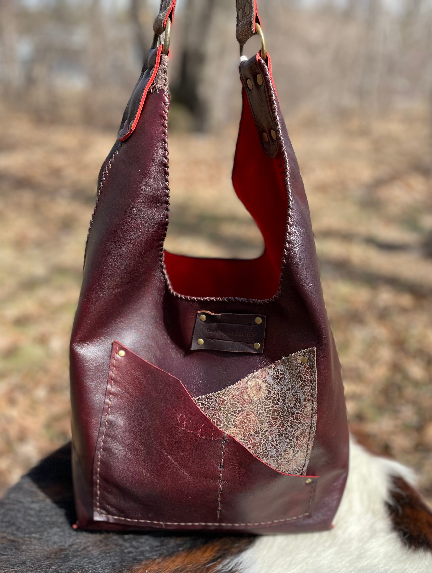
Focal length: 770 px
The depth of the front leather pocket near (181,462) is 91.0cm.
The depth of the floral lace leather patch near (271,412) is 91.7cm.
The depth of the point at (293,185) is 89.2cm.
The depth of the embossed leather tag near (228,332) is 93.7cm.
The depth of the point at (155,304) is 95.1cm.
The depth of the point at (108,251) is 90.8cm.
